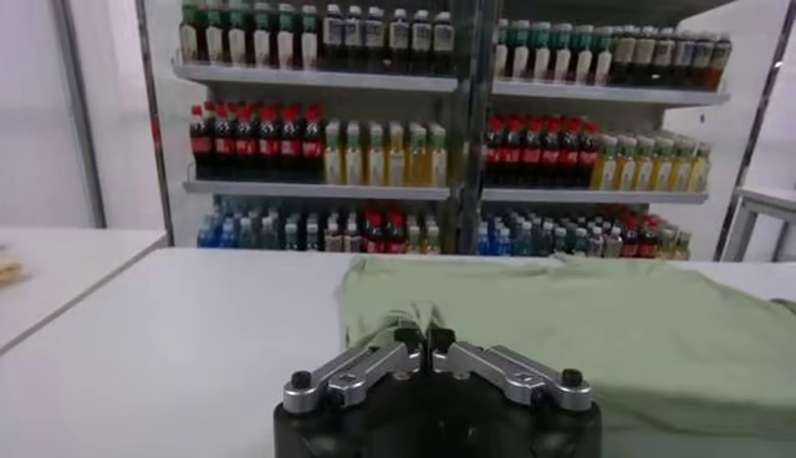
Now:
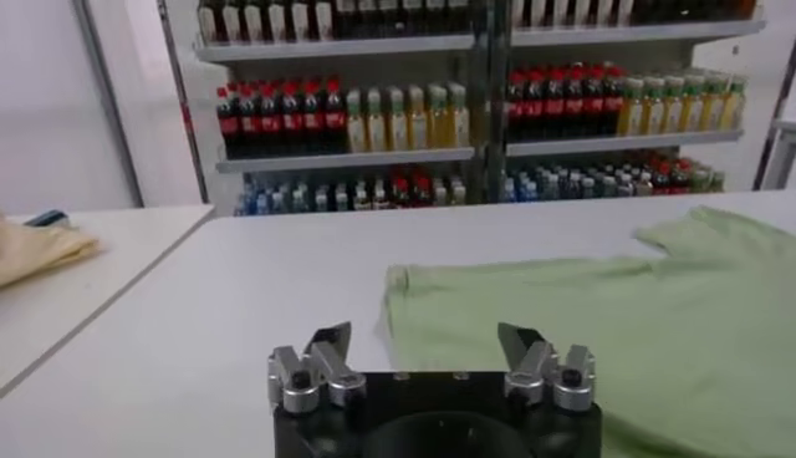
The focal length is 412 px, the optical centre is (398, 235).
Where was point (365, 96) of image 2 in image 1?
[344, 128]
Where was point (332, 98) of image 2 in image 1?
[311, 128]
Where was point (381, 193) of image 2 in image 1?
[353, 227]
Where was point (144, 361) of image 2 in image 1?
[30, 429]
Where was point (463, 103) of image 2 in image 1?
[442, 144]
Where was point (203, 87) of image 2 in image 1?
[178, 103]
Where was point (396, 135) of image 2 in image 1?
[373, 169]
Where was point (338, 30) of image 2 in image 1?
[323, 61]
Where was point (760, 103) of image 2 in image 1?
[723, 171]
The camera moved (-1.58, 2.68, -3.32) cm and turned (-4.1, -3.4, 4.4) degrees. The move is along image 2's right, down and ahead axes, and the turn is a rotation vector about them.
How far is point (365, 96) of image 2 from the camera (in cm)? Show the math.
Match in image 1: (344, 128)
Lens distortion: small
With the camera's turn undone = (344, 128) rotated by (4.1, 3.4, -4.4) degrees = (359, 100)
Disparity in x = 359 - 365 = -6 px, too small to triangulate
Depth by eye: about 151.2 cm
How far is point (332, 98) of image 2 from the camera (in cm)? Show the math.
Match in image 1: (311, 128)
Lens distortion: small
With the camera's turn undone = (311, 128) rotated by (4.1, 3.4, -4.4) degrees = (326, 104)
Disparity in x = 326 - 332 = -6 px, too small to triangulate
Depth by eye: about 137.9 cm
